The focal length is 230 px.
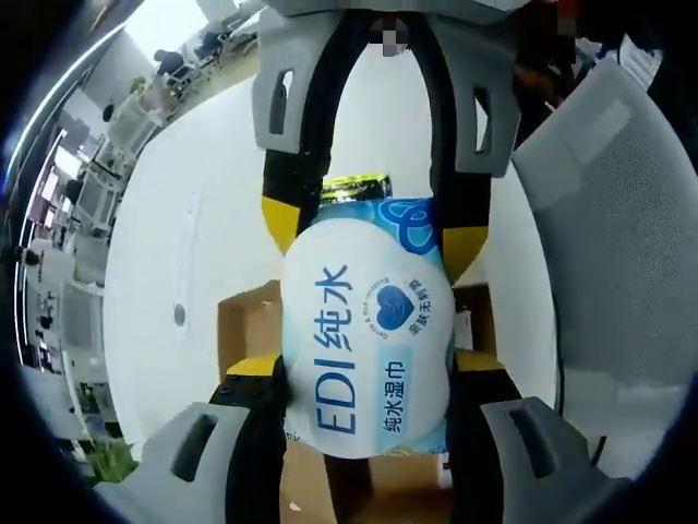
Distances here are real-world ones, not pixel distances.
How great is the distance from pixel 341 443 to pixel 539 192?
0.38 metres

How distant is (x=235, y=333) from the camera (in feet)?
0.86

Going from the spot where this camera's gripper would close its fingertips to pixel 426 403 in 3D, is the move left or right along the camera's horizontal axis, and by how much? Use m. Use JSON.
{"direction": "right", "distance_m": 0.029}

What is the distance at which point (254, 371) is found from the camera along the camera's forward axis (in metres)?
0.08

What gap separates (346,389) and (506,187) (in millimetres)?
334

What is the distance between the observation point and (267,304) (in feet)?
0.79

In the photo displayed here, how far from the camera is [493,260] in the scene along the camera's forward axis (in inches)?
10.20

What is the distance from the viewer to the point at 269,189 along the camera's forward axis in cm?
9.3

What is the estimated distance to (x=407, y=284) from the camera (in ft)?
0.28

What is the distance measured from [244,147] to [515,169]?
0.49 meters

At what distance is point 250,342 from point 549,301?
15.93 inches

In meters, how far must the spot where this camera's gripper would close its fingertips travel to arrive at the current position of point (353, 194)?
0.23

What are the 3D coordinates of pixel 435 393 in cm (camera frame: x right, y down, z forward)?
(3.0, 5.5, 7.6)

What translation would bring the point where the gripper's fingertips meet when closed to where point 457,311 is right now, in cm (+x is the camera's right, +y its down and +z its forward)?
(9.1, 0.2, 6.8)

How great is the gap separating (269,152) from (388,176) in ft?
0.82

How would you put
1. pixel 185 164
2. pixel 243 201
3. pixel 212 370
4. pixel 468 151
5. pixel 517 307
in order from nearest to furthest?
pixel 468 151, pixel 517 307, pixel 212 370, pixel 243 201, pixel 185 164

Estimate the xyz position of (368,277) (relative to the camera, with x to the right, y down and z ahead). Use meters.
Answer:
(0.003, 0.009, 0.089)

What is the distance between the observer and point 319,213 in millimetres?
104

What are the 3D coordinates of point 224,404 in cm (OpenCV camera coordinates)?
(-4.5, 5.1, 5.5)

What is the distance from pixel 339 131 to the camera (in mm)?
356

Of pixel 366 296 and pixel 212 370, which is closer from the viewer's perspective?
pixel 366 296

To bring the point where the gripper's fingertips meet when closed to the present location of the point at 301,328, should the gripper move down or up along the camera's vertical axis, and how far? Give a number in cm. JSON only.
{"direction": "up", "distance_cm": 2.0}

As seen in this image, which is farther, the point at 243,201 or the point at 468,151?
the point at 243,201

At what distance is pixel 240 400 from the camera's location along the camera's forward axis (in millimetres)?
60

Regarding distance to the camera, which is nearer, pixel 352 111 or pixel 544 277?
pixel 544 277

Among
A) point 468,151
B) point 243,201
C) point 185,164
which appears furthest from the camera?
point 185,164
